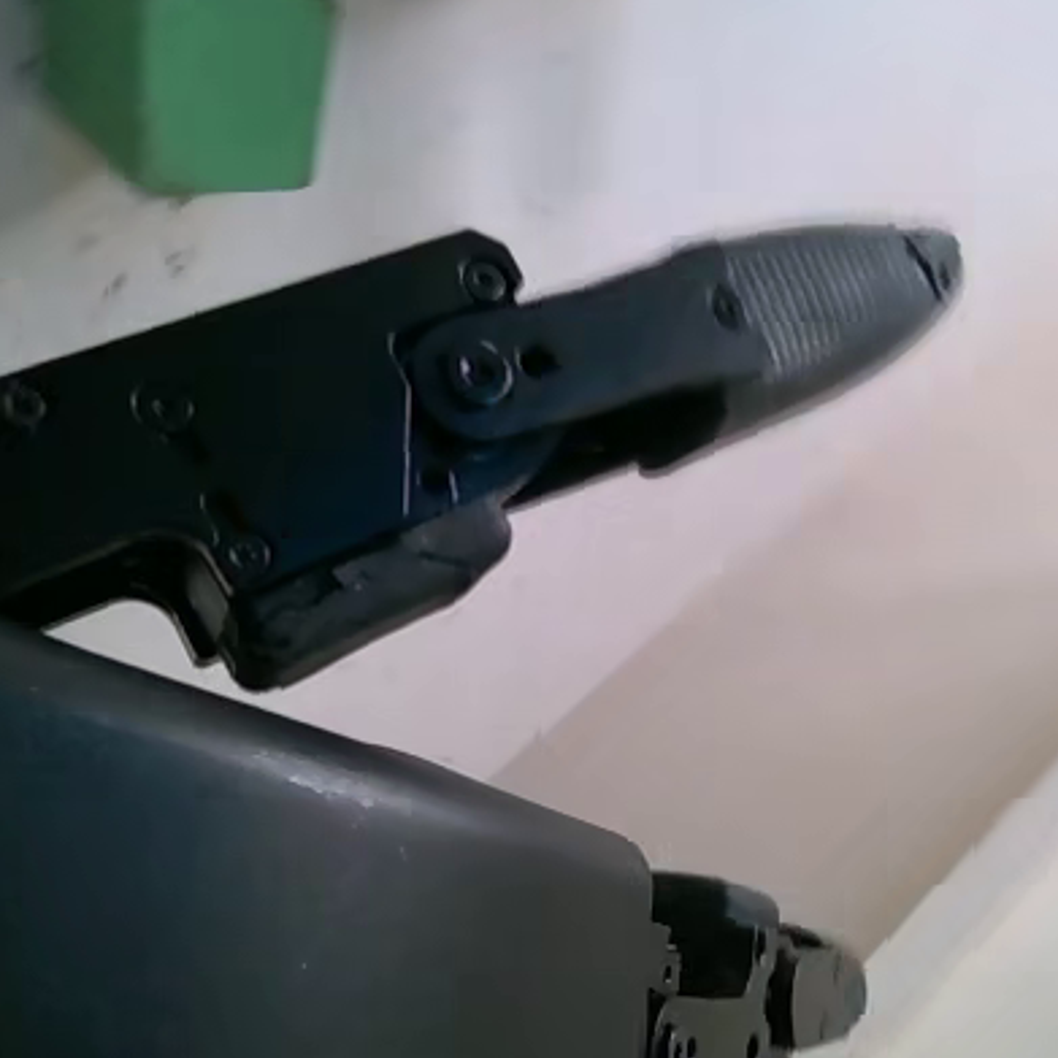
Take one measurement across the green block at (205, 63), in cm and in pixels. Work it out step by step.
Physical size ≈ 6.6 cm
Edges: (47, 63), (328, 63)
Apparent size = 328 − 47 = 281 px
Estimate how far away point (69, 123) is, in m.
0.267
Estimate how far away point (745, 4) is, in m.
0.391
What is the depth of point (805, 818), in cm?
82.8
